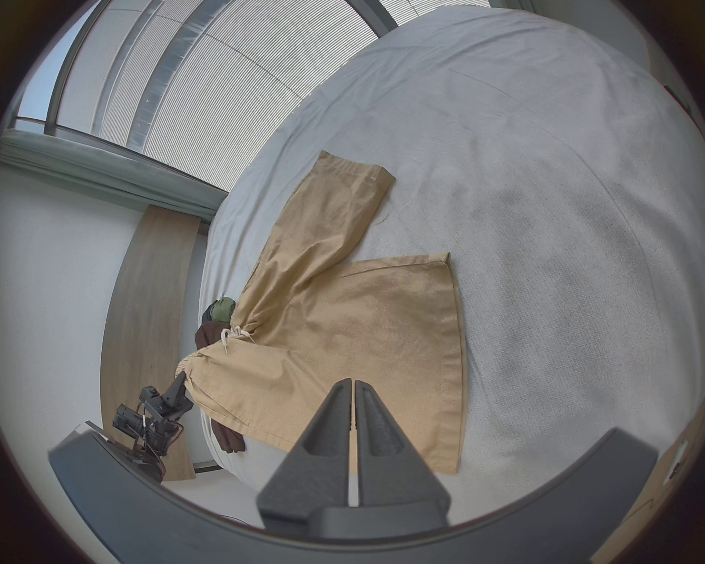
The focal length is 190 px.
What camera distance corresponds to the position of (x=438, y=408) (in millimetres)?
159

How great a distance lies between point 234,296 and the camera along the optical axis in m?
0.525

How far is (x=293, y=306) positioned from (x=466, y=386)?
0.867ft

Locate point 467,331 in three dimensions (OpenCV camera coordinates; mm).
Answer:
(112, 47, 164)

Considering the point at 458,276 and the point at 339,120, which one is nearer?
the point at 458,276

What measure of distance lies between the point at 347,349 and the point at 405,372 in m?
0.081

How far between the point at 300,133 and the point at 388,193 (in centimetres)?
52.4

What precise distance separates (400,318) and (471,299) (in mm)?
78

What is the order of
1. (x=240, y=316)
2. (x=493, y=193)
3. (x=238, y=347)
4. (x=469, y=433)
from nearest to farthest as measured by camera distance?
(x=469, y=433) < (x=493, y=193) < (x=238, y=347) < (x=240, y=316)

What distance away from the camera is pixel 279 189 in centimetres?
48.8

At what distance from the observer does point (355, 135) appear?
0.332m

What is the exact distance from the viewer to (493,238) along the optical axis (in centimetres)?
15.6

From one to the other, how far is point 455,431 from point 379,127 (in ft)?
1.534

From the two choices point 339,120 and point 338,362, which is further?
point 339,120

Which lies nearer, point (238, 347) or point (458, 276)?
point (458, 276)

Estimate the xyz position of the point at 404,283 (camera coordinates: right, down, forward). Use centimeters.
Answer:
(5.9, 0.1, 20.9)

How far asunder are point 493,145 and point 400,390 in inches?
12.07

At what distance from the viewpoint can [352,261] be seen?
0.874 ft

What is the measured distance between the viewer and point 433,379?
0.556ft

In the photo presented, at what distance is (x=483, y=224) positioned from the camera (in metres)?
0.164

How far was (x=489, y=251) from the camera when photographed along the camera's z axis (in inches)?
6.24

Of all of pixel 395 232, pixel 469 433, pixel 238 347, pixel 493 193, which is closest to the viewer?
pixel 469 433

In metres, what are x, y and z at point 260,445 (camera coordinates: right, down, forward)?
(-0.210, 0.375, 0.325)
